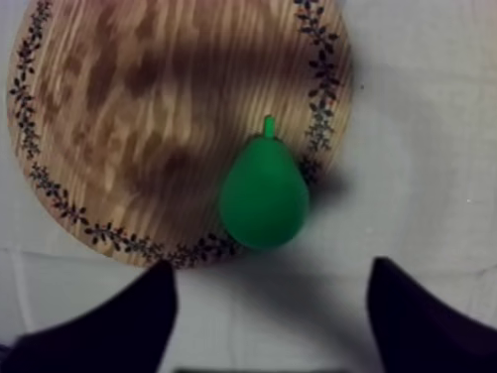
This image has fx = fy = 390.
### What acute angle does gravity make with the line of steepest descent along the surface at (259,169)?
50 degrees

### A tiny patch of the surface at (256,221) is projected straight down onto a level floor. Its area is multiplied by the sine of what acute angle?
78 degrees

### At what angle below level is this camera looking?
79 degrees

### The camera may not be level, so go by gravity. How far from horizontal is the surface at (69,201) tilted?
3 degrees

